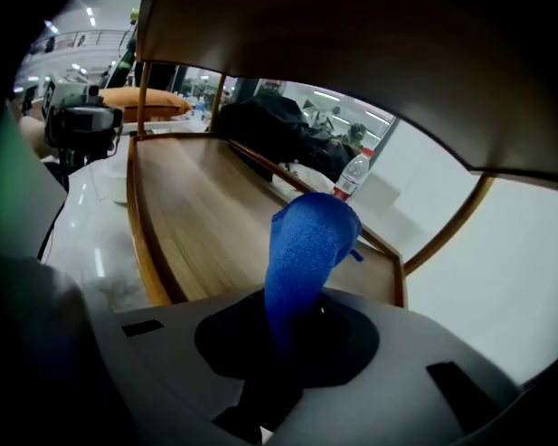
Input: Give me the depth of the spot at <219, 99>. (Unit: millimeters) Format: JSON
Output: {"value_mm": 336}
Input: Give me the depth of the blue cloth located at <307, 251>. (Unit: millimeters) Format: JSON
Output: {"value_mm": 69}
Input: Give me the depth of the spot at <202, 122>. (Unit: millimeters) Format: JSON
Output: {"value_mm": 865}
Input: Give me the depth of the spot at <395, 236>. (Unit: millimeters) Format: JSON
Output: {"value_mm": 285}
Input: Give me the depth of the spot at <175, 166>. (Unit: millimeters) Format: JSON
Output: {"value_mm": 224}
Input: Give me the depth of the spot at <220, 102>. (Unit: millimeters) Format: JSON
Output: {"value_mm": 348}
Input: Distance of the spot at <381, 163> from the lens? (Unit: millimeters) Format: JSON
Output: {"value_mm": 254}
